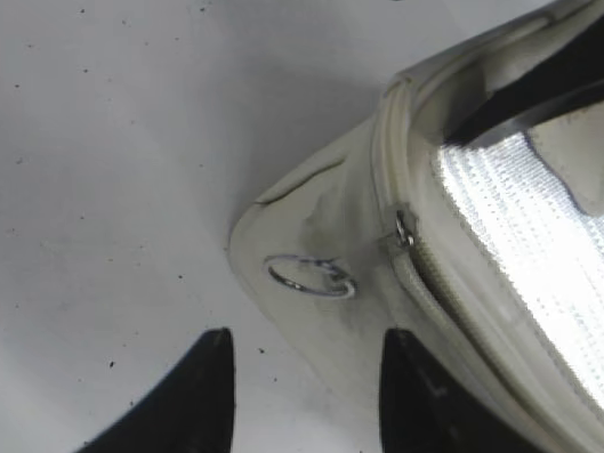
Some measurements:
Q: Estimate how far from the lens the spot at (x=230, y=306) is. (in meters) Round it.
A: about 0.26 meters
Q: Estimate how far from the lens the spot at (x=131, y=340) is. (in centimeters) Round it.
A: about 24 centimeters
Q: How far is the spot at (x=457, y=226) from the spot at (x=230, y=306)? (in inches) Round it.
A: about 6 inches
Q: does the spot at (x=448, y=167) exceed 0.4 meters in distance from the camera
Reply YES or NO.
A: NO
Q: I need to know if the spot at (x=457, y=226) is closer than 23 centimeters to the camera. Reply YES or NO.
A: YES
